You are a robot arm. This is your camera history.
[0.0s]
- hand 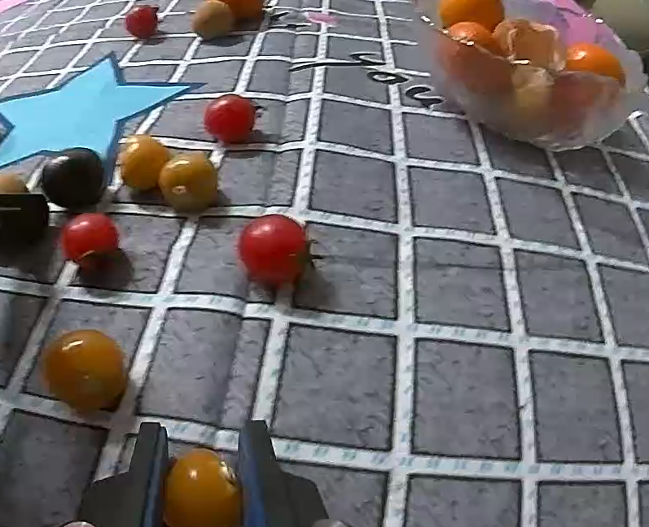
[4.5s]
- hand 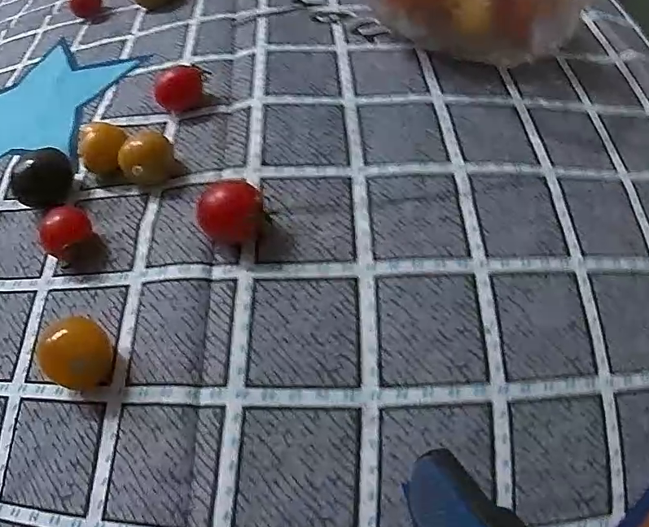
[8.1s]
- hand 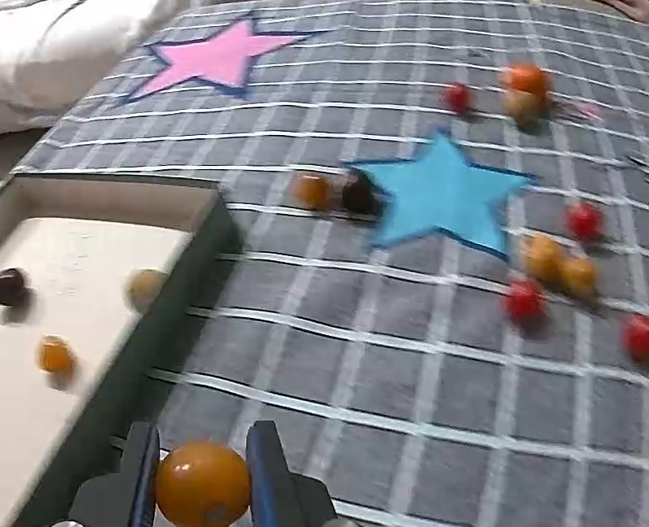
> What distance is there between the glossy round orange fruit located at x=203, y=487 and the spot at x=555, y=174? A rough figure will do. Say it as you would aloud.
Thirty-one centimetres
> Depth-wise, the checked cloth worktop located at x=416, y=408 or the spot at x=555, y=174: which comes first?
The checked cloth worktop located at x=416, y=408
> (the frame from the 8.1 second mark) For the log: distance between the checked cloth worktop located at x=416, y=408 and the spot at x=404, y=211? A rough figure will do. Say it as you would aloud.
Thirteen centimetres
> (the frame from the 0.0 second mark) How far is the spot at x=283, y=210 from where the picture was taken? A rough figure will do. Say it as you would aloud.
Eighteen centimetres
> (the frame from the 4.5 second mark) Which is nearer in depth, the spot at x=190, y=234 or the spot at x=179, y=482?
The spot at x=179, y=482
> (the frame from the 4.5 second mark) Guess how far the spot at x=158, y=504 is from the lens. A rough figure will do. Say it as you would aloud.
Twelve centimetres
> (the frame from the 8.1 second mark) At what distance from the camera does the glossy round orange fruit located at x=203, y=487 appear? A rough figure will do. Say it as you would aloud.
Nine centimetres
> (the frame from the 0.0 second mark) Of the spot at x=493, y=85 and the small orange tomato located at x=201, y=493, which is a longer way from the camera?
The spot at x=493, y=85
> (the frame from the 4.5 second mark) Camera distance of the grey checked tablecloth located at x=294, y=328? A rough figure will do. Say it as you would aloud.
Fifteen centimetres
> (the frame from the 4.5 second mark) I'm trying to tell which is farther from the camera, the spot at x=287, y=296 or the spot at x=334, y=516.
The spot at x=287, y=296
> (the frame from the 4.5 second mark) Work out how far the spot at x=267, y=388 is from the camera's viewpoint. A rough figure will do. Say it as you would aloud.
Fourteen centimetres
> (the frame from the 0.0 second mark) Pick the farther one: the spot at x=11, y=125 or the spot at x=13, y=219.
The spot at x=11, y=125
